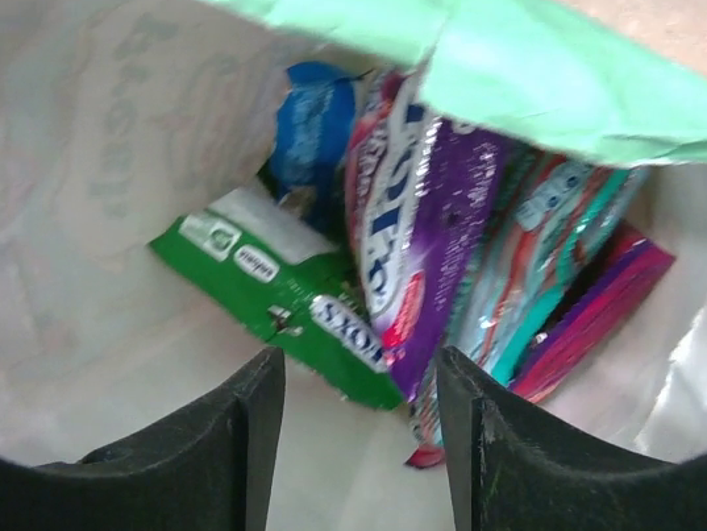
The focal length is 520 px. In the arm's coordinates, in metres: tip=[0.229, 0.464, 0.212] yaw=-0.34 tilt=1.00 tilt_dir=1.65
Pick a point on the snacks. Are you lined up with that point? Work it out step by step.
Snacks: pixel (395, 244)
Going straight down, the gripper lands at: (431, 344)
Offset right in the picture ≈ -0.012 m
Offset up in the picture ≈ 0.037 m
Picture right, in the arm's axes = (cos(yaw), sin(yaw)) = (cos(-0.34), sin(-0.34)) = (0.943, -0.333)
Picture up, in the arm's axes = (-sin(yaw), cos(yaw)) = (0.333, 0.943)
Move = offset right × picture right + offset up × picture up = -0.012 × (0.943, -0.333) + 0.037 × (0.333, 0.943) = (0.001, 0.039) m
Target = tip + move = (0.229, 0.464) + (0.001, 0.039) = (0.230, 0.503) m
Length of the move = √(0.001² + 0.039²) = 0.039 m
Lined up (within 0.02 m)? 0.039 ≥ 0.02, so no
